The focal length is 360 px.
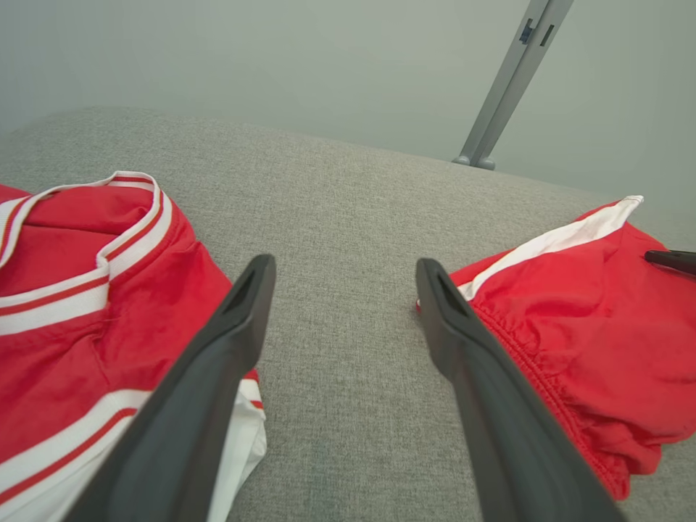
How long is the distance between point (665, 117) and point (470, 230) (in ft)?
2.09

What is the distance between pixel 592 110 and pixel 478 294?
0.61m

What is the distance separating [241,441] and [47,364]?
0.272 feet

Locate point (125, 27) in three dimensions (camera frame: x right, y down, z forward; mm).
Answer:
(-313, -328, 459)

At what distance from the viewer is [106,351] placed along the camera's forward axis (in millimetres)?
143

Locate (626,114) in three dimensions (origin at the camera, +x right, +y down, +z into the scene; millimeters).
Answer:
(508, -269, 635)

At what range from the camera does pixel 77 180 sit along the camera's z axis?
0.25 metres

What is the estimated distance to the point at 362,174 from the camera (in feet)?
1.10

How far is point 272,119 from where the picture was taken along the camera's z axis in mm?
576

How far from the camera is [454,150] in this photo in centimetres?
65.8

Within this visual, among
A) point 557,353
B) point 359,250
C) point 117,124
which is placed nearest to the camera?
point 557,353

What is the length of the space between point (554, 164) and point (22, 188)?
815 millimetres

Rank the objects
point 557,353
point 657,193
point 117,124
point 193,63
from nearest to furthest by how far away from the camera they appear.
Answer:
point 557,353 → point 117,124 → point 193,63 → point 657,193

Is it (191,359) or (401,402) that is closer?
(191,359)

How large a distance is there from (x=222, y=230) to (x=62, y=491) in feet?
0.55

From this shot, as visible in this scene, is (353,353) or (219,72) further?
(219,72)

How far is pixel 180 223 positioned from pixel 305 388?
0.423ft

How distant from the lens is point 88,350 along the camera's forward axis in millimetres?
137

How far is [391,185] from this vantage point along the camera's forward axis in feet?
1.09

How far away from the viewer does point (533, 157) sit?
2.268ft

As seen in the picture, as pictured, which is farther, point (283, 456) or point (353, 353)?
point (353, 353)

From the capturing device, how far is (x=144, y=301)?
0.555 feet

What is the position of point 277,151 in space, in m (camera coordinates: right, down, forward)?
(-0.068, -0.104, 0.331)
